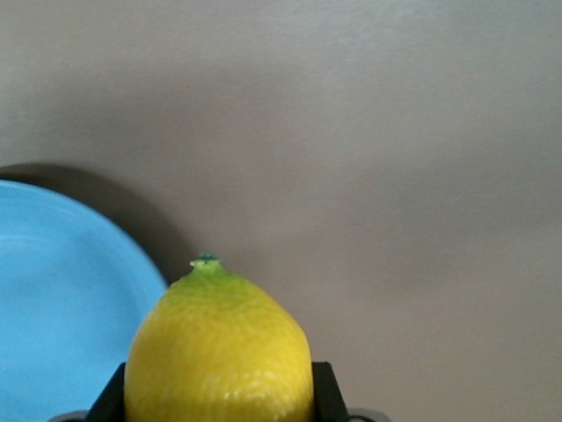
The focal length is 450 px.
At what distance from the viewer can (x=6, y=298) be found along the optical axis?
26.3cm

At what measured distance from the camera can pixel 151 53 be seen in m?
0.235

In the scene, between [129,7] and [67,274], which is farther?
[67,274]

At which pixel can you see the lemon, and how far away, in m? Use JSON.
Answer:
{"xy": [216, 381], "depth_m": 0.117}

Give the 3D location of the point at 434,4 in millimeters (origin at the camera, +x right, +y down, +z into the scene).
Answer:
(79, -107, 238)

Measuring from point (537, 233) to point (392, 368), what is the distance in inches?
4.95

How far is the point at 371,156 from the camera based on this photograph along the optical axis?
26.1 cm

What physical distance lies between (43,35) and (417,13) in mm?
194

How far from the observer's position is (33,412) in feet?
0.938

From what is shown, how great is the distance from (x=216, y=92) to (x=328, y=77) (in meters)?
0.061

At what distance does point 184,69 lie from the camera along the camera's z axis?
0.239 meters

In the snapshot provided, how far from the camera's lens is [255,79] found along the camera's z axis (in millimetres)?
243

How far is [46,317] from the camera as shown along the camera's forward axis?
0.269 meters

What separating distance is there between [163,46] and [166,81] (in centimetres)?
1.8

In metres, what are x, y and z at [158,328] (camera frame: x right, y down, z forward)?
(-0.036, 0.034, 0.130)

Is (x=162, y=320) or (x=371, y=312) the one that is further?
(x=371, y=312)

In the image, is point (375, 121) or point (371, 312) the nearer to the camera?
point (375, 121)

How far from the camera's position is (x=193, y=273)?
0.482 feet
